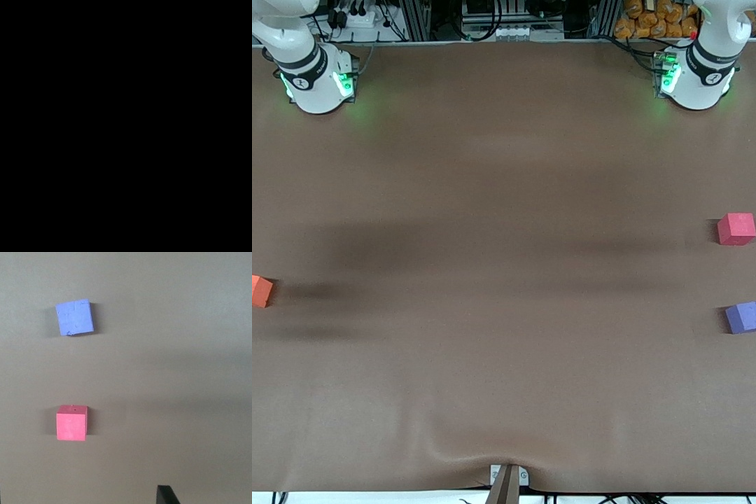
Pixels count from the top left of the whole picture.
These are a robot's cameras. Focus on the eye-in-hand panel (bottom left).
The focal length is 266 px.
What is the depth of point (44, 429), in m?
0.618
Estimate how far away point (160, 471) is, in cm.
63.5
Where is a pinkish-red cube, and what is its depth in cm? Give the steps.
Location: (71, 423)
Endpoints: (72, 405), (72, 440)
Apparent size = 440 − 405 = 35 px
Actual size ≈ 7.9 cm
Distance = focal length × actual size ÷ apparent size = 266 × 7.9 ÷ 35 = 60.0 cm
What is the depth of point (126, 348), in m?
0.565
